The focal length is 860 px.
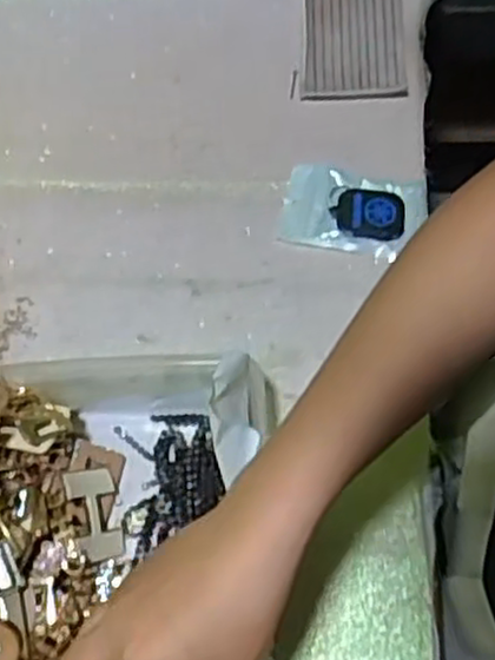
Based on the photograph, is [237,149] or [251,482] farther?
[237,149]

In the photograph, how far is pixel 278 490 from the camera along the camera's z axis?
36.6 centimetres

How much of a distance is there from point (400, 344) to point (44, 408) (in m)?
0.251

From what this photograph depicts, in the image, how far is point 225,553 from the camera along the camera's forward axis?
1.186 feet

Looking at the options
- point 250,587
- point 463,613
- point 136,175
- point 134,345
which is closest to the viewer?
point 250,587

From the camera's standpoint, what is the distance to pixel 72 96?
0.692 metres

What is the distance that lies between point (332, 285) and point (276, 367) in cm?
7.6

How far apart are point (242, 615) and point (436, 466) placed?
0.844ft

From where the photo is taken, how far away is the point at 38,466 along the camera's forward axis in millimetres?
538

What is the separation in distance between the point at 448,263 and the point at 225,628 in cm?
18.6

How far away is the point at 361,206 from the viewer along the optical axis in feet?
2.084

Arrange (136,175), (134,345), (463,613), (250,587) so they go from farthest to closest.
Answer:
(136,175), (134,345), (463,613), (250,587)

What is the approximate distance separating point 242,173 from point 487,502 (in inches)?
12.21

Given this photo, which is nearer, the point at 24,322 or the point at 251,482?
the point at 251,482

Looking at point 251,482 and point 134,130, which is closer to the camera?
point 251,482

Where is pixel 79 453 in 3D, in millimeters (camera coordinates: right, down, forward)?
(-110, 81, 559)

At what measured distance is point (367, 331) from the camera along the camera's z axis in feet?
1.284

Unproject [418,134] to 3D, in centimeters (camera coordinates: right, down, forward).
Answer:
(13.1, -14.9, 67.1)

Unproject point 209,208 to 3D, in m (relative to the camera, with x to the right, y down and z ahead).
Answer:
(-0.029, -0.091, 0.649)

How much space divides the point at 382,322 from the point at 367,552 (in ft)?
0.732

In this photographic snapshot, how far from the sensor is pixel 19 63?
27.77 inches

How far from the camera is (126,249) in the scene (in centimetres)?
64.2

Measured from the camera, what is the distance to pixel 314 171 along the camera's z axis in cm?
65.3
